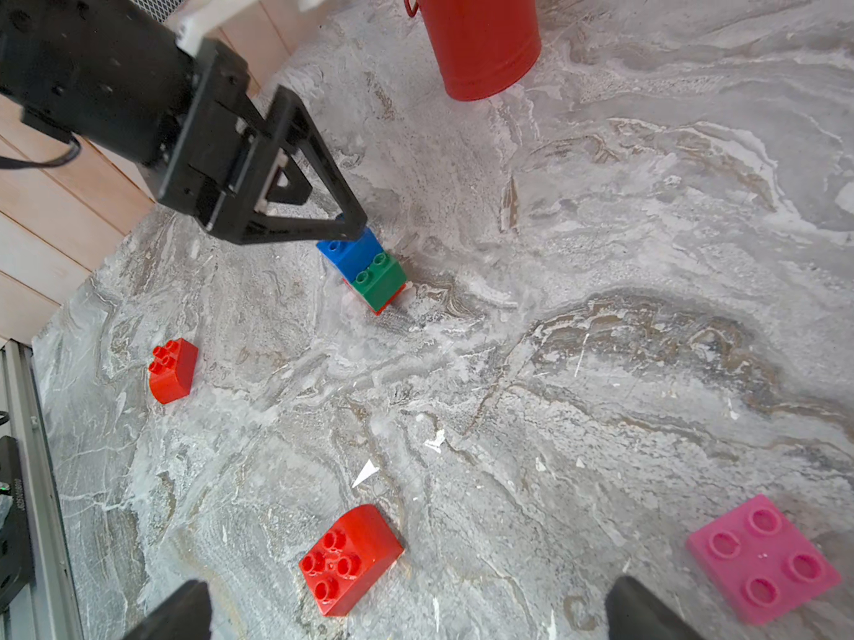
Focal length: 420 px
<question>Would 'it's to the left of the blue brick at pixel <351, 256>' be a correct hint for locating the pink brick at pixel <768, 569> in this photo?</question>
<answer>No</answer>
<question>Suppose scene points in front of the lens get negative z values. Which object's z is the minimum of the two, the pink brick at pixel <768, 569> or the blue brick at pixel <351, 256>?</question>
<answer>The blue brick</answer>
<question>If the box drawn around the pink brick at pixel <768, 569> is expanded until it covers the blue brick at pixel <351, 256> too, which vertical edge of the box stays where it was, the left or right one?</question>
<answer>Right</answer>
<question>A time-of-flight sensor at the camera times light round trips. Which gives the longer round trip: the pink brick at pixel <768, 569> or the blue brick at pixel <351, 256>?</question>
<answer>The blue brick</answer>
